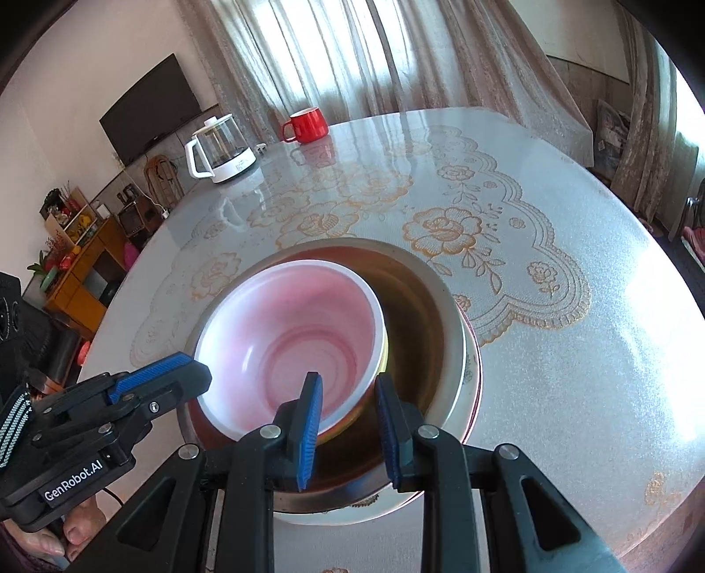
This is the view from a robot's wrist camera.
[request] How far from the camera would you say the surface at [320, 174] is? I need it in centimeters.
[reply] 44.3
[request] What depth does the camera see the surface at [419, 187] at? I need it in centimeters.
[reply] 33.5
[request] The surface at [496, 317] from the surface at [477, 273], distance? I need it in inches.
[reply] 1.9
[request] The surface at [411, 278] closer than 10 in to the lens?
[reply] yes
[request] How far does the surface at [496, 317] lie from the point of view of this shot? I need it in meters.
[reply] 0.191
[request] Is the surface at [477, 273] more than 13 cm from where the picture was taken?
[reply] yes
